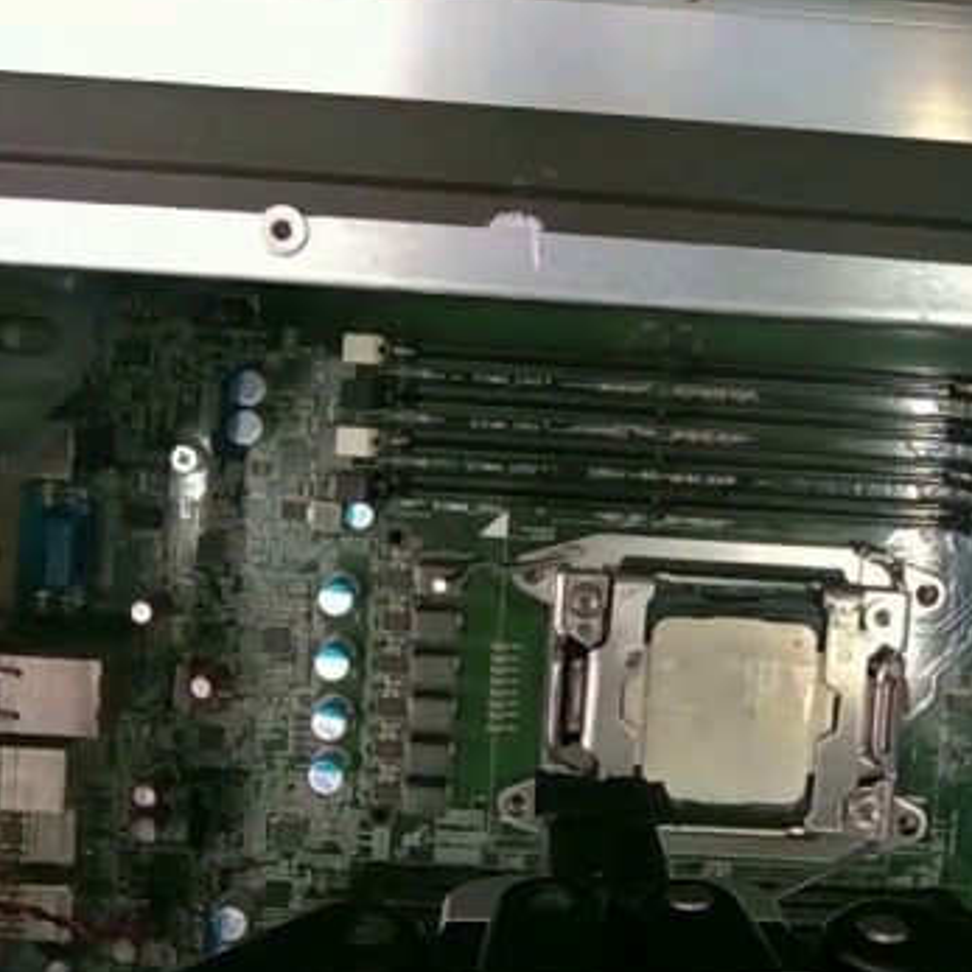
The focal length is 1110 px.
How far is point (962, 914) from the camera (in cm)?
26.3
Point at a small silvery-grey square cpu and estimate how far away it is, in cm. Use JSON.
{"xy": [738, 704], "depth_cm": 25.9}
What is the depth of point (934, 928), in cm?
10.8
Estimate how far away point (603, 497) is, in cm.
26.4
